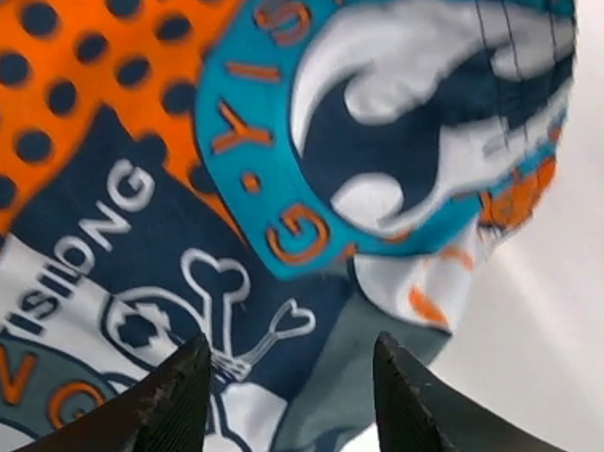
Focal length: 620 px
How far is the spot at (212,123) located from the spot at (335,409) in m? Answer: 0.112
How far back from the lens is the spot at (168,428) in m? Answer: 0.101
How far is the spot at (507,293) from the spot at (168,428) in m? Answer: 0.261
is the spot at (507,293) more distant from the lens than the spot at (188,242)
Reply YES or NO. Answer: YES
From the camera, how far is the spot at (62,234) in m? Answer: 0.207
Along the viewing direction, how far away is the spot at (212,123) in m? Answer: 0.214
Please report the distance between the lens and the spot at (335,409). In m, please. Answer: 0.233
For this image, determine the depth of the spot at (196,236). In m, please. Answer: 0.220
